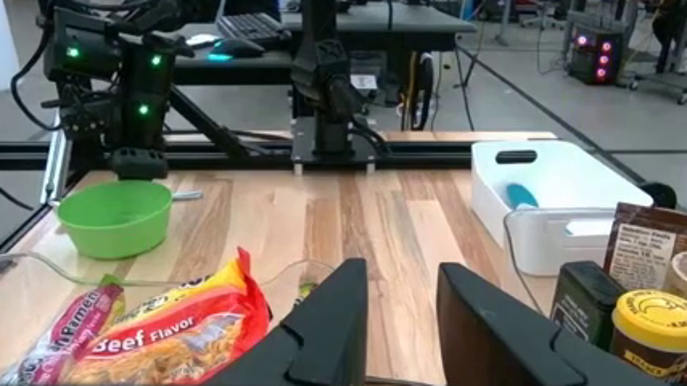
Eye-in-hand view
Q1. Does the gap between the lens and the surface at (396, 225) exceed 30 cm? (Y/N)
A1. Y

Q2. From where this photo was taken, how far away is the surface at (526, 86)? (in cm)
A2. 474.1 cm

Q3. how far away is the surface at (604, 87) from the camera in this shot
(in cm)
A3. 471.3 cm

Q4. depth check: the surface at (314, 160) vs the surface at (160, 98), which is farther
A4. The surface at (314, 160)

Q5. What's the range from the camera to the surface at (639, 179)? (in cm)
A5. 288.9 cm

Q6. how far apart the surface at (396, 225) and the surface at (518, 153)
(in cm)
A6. 19.8 cm

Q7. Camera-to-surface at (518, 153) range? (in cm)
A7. 68.9 cm

